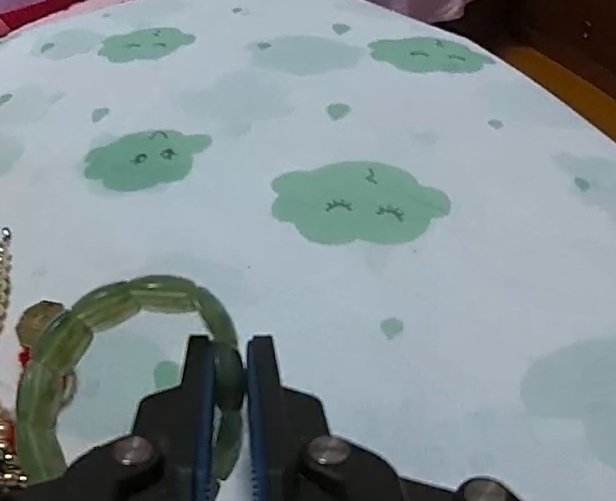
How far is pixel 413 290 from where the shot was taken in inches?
6.93

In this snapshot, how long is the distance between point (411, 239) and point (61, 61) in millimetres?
272

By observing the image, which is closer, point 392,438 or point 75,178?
point 392,438

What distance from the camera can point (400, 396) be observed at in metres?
0.151

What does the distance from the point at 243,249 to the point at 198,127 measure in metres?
0.085

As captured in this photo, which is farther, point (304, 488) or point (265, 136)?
point (265, 136)

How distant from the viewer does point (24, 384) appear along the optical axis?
0.369ft

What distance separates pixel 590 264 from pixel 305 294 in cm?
10.8

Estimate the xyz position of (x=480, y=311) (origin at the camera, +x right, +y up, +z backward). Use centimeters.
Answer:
(5.9, -2.1, -16.6)

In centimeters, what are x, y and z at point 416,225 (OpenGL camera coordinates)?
(4.2, 0.9, -19.4)

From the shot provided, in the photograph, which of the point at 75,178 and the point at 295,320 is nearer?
the point at 295,320

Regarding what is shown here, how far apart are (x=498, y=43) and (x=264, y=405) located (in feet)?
5.244

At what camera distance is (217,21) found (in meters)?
0.315

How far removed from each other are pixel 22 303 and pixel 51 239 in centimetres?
3.5

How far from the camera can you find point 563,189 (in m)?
0.193

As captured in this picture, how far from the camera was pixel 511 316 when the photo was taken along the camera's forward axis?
16.3 cm

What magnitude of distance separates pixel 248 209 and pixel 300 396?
0.121 metres

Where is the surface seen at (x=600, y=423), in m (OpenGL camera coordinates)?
(0.092, -0.053, -0.132)

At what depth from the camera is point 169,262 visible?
0.195 m

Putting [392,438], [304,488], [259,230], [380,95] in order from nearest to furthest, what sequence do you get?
[304,488] < [392,438] < [259,230] < [380,95]

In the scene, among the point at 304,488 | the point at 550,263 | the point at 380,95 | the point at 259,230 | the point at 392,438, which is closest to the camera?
the point at 304,488

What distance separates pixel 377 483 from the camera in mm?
75

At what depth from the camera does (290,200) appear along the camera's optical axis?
21.0 cm
